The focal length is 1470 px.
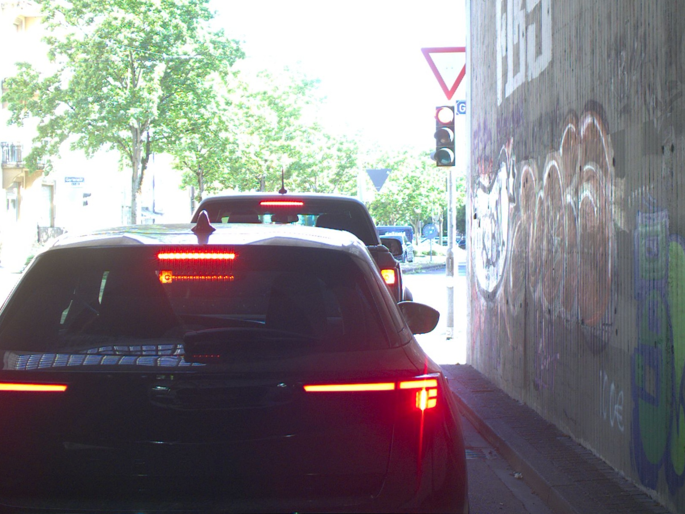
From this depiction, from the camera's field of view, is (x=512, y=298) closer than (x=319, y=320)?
No

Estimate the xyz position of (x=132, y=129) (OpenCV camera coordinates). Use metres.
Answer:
(-9.10, -5.51, 63.50)

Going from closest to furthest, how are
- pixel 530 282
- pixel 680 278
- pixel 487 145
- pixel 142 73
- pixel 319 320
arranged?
pixel 319 320 < pixel 680 278 < pixel 530 282 < pixel 487 145 < pixel 142 73

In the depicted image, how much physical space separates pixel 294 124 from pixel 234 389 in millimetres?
73487

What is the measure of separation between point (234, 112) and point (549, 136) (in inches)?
1870

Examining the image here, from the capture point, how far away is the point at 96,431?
13.9 feet

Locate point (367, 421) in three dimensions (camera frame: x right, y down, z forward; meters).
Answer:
(0.07, 0.49, 4.36)

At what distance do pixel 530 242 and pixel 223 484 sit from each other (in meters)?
8.30

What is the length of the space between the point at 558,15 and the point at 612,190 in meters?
2.33

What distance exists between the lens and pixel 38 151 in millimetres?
64054

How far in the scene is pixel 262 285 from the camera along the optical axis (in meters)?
4.73

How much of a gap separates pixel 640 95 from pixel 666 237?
3.21 feet

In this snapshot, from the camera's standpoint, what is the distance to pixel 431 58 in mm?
19372

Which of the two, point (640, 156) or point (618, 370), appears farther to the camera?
point (618, 370)

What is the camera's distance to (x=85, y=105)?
57.8 m

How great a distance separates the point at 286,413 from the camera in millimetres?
4269

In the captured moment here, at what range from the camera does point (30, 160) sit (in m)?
63.8

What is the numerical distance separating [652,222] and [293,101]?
2787 inches

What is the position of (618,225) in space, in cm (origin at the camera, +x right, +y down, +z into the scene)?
(165, -18, 879)

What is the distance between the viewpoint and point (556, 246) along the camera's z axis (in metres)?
11.1

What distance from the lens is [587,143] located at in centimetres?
990

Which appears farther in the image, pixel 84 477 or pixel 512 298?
pixel 512 298

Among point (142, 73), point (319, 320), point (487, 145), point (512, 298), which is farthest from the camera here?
point (142, 73)
